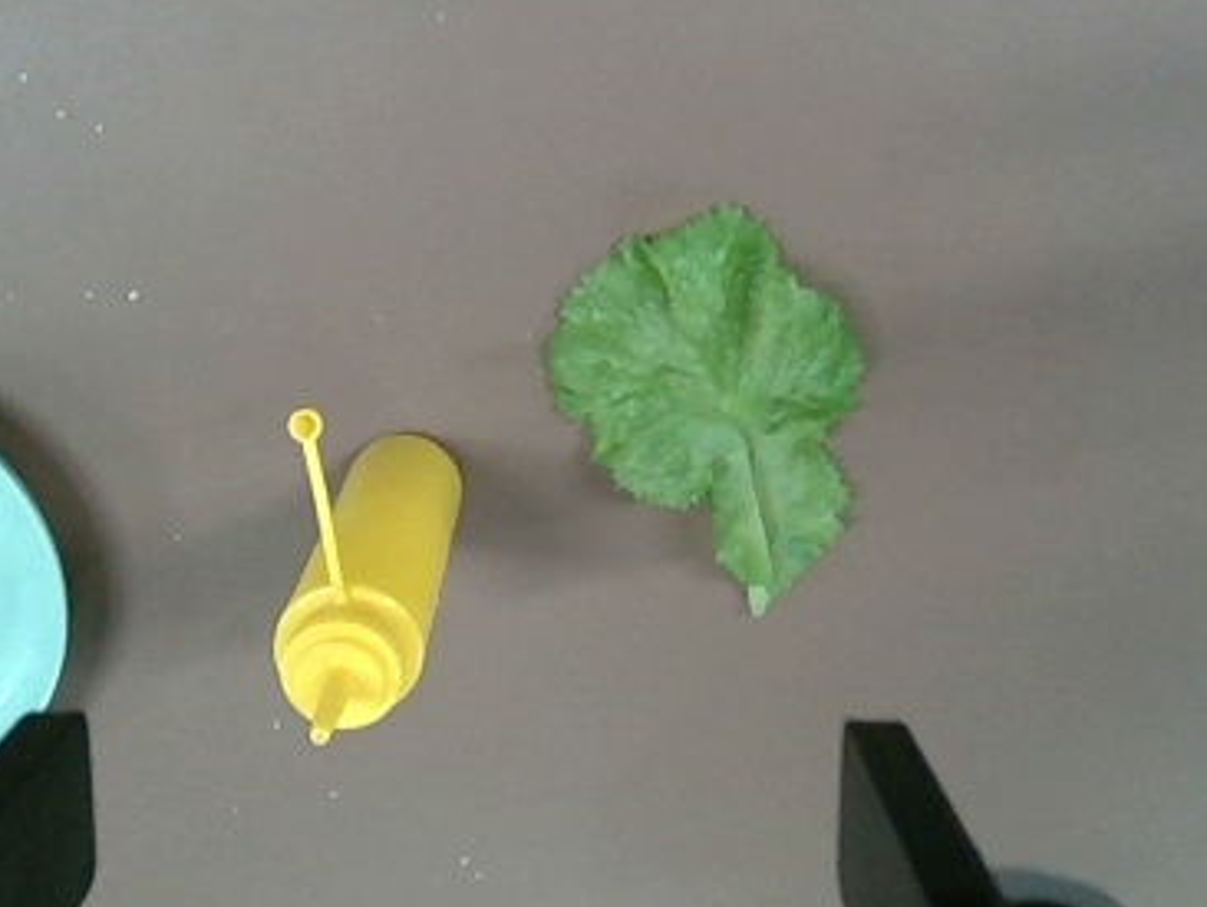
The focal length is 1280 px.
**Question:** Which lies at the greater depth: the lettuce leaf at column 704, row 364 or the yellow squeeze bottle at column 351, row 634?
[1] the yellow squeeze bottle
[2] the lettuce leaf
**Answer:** 2

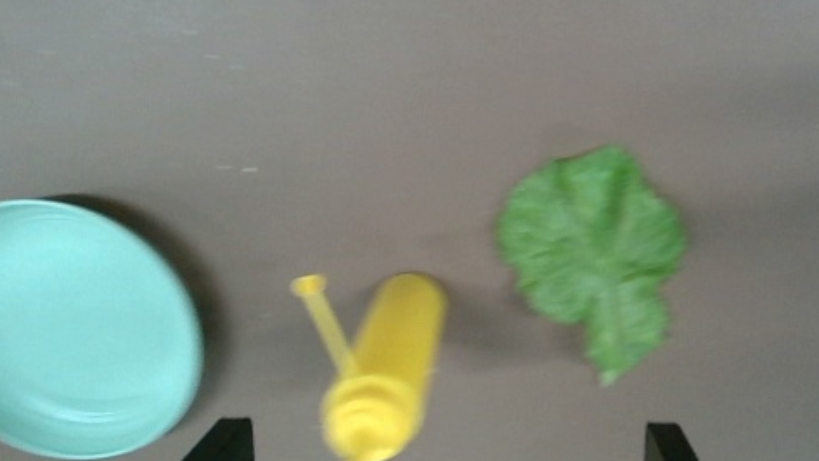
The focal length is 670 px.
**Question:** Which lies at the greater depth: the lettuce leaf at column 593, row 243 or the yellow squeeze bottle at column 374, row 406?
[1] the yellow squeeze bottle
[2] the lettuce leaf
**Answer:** 2

